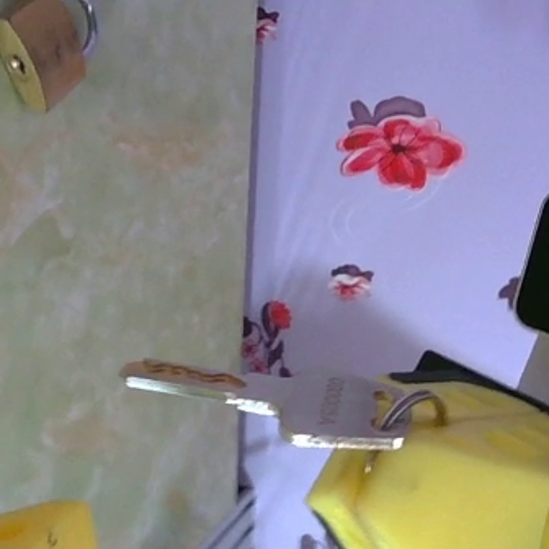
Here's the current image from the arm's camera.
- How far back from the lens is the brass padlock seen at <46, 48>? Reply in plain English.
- Approximately 12.2 inches.
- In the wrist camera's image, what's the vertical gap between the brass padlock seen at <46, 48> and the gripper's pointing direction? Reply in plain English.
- Moving 1.0 inches up aligns it.
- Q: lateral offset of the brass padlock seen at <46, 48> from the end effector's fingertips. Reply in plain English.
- Something like 5.3 inches to the left.
